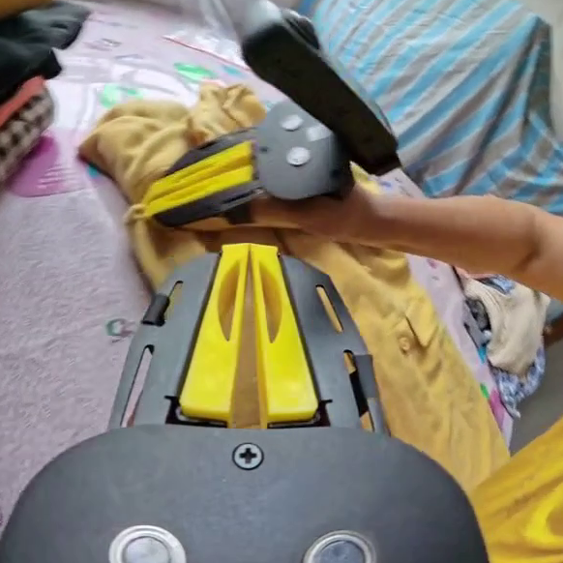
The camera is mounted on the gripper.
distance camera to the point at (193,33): 74.0 centimetres
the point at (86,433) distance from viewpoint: 15.8 centimetres
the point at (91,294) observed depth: 21.2 centimetres
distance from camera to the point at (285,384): 7.2 centimetres
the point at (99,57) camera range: 38.1 centimetres
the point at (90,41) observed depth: 39.5 centimetres
